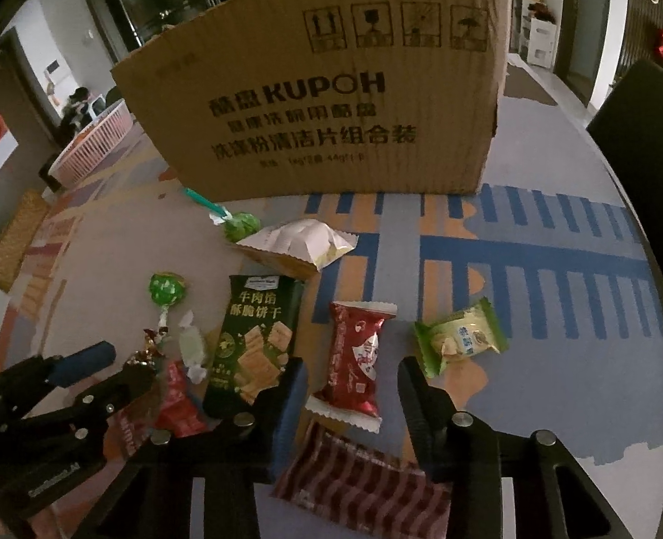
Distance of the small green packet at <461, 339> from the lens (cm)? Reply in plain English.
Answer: The z-distance from the camera to the small green packet at <461, 339> is 11.5 cm.
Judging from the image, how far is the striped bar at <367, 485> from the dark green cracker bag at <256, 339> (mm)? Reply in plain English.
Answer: A string stretched from the striped bar at <367, 485> to the dark green cracker bag at <256, 339> would measure 87 mm.
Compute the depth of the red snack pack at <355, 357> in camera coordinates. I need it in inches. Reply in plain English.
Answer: The depth of the red snack pack at <355, 357> is 4.7 in.
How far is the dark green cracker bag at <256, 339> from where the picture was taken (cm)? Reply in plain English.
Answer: The dark green cracker bag at <256, 339> is at a depth of 13.9 cm.
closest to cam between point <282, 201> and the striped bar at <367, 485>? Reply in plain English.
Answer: Of the two, point <282, 201> and the striped bar at <367, 485>, the one nearest the camera is the striped bar at <367, 485>.
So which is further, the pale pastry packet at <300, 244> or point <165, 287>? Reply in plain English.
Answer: Of the two, the pale pastry packet at <300, 244> and point <165, 287>, the farther is point <165, 287>.
